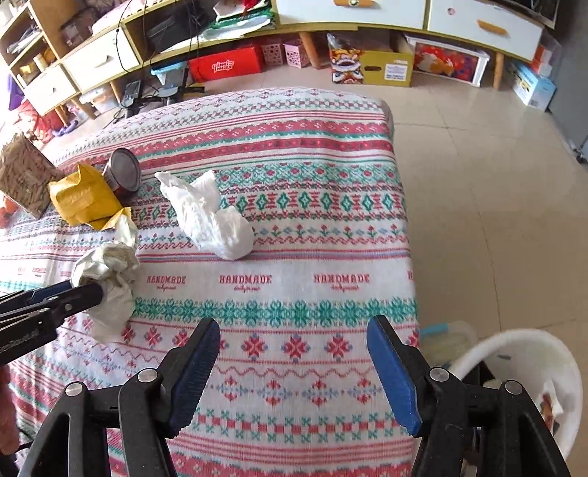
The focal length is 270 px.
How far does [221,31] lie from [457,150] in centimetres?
81.8

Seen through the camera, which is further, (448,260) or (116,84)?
(116,84)

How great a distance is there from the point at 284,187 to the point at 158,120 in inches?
8.80

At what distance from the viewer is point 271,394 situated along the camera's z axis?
6.37 inches

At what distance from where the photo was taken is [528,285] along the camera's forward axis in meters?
0.46

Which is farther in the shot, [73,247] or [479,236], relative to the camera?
[479,236]

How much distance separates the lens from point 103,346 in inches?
7.35

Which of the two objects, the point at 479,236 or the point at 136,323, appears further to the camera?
the point at 479,236

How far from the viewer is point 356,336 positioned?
177mm

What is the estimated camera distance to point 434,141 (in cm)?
65.6

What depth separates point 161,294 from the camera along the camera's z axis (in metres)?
0.20

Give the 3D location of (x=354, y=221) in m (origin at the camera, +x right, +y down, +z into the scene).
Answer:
(0.047, -0.021, 0.217)

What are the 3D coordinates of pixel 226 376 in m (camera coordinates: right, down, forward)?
(-0.048, 0.089, 0.170)

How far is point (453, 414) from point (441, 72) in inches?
45.25

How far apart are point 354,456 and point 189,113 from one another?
390mm

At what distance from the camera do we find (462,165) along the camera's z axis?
2.006 ft

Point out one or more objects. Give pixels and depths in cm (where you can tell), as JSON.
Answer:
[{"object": "crumpled cream paper", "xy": [110, 279], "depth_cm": 18.3}, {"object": "white trash bin", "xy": [514, 348]}, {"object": "white tissue wad", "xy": [209, 216], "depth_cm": 17.9}, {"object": "large yellow package", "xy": [80, 198], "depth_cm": 20.8}, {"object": "tin can", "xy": [125, 175], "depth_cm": 23.7}]

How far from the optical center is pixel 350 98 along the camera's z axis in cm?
28.3
